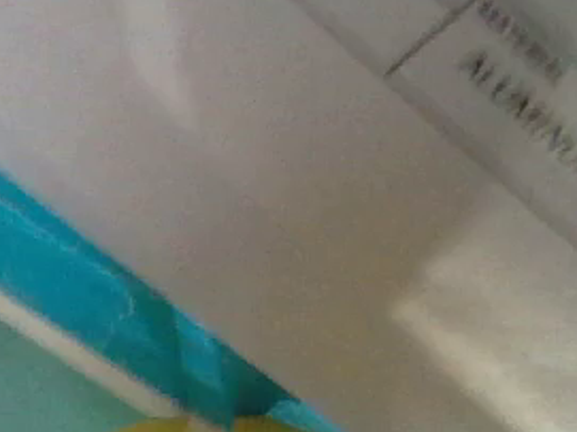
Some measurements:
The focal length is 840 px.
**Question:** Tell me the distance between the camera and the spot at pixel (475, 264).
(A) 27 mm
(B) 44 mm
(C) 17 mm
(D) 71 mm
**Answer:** (D)

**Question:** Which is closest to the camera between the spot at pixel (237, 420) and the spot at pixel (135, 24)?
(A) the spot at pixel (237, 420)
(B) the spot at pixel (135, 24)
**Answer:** (B)

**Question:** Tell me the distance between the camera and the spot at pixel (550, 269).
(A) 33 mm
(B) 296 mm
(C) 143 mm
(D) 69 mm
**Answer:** (D)

